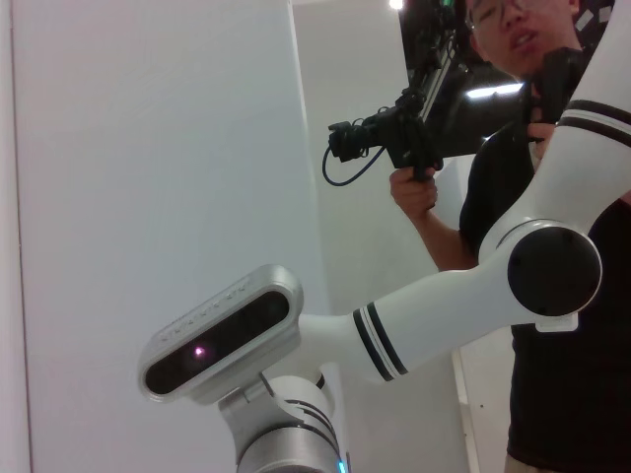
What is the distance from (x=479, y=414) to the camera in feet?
5.144

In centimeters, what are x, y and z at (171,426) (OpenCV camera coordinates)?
(-17.3, 23.5, 75.8)

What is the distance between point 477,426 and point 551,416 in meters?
0.669

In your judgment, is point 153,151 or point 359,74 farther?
point 359,74

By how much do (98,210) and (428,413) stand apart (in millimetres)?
1058

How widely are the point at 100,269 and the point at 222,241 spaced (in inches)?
6.44

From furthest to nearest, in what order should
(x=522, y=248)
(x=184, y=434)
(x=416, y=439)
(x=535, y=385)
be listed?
(x=416, y=439)
(x=535, y=385)
(x=184, y=434)
(x=522, y=248)

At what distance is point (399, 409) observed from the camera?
5.067ft

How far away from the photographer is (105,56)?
0.835 metres

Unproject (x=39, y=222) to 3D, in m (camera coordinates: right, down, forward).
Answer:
(-0.358, -0.023, 0.806)

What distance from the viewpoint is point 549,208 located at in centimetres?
51.3

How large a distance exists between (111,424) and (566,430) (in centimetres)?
65.7

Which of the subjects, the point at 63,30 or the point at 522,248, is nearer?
the point at 522,248

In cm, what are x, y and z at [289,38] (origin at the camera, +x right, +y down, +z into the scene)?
(-2.7, -27.4, 82.6)

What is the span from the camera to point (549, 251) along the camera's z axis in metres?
0.464

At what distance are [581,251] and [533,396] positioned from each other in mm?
569

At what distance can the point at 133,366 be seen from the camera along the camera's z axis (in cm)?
77.2

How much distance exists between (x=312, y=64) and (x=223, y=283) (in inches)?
44.28

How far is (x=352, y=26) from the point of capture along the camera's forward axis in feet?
5.780

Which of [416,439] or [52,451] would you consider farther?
[416,439]

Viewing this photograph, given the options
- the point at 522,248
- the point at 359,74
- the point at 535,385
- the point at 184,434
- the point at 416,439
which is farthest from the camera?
the point at 359,74

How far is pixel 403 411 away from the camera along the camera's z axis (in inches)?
60.76

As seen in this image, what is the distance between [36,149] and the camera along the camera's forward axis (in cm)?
82.2
